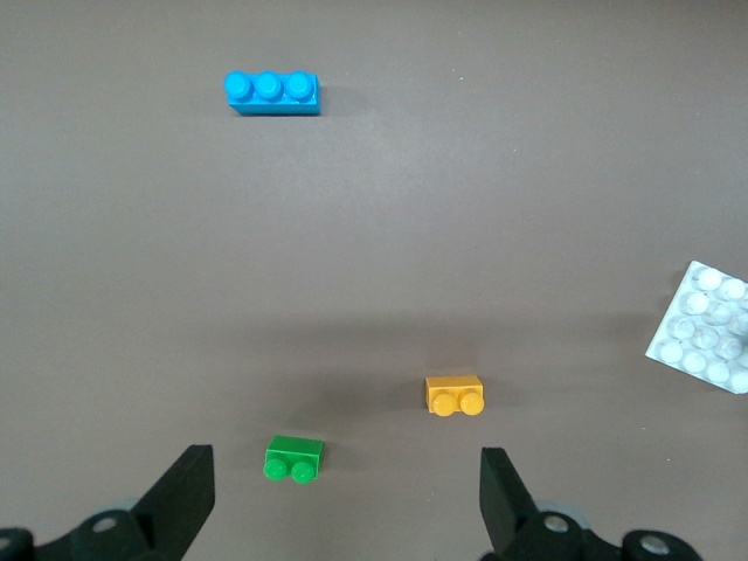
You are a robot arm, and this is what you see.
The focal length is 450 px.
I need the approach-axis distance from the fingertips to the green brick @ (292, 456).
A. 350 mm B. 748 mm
A.
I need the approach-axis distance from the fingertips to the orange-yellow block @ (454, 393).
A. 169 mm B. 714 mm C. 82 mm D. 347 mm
D.
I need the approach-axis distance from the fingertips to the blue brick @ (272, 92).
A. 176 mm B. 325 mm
B.
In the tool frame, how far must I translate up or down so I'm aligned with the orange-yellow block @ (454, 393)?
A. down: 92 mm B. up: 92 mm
A.
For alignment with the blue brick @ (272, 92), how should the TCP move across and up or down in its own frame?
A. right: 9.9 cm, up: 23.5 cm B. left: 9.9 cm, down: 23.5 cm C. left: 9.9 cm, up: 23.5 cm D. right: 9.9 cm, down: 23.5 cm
C.
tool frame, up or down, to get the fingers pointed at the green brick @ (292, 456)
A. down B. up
A.
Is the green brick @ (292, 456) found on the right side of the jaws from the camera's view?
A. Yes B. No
B.
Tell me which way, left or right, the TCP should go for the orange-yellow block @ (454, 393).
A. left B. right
B.
